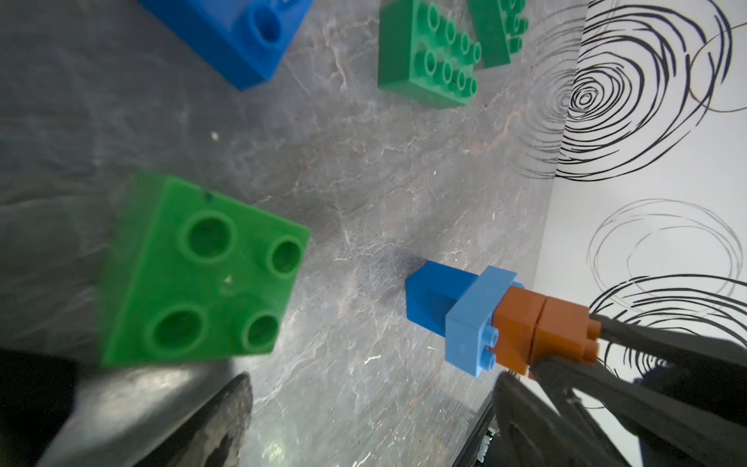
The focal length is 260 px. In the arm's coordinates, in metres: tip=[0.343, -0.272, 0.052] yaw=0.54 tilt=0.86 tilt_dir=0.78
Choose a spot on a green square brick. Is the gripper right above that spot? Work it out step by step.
Green square brick: at (203, 275)
Spot straight below the gripper: (303, 334)
Error right in the image ≈ -0.044 m
Error up in the image ≈ 0.055 m
Image right, in the arm's axes = (cos(yaw), sin(yaw)) = (cos(0.54), sin(0.54)) = (0.858, 0.514)
Image up, in the arm's axes = (-sin(yaw), cos(yaw)) = (-0.514, 0.858)
Move = error right × image right + error up × image up = -0.044 × (0.858, 0.514) + 0.055 × (-0.514, 0.858) = (-0.066, 0.025) m
New position = tip + move = (0.343, -0.272) + (-0.066, 0.025) = (0.277, -0.247) m
Length of the move = √((-0.066)² + 0.025²) = 0.071 m
Lined up (within 0.02 m)? 0.071 ≥ 0.02, so no
